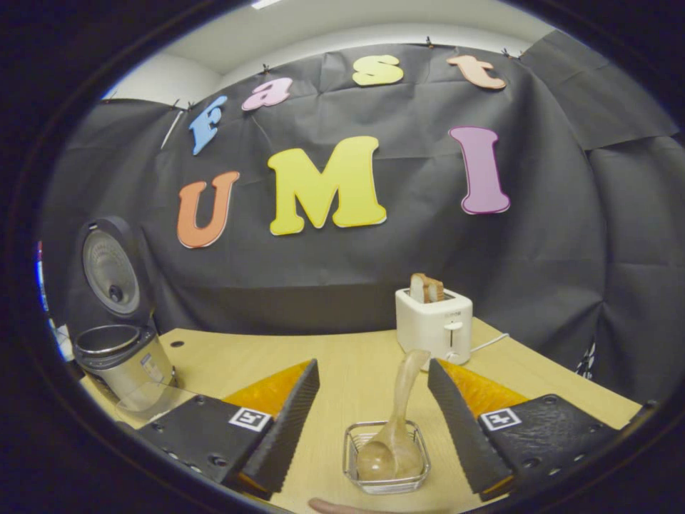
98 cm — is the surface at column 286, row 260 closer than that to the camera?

yes

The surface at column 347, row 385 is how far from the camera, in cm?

about 39.3 cm

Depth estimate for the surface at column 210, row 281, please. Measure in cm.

about 77.8 cm

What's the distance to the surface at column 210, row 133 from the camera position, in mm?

about 841 mm

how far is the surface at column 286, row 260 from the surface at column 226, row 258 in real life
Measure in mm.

about 249 mm

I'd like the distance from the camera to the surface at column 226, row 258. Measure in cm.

about 76.4 cm

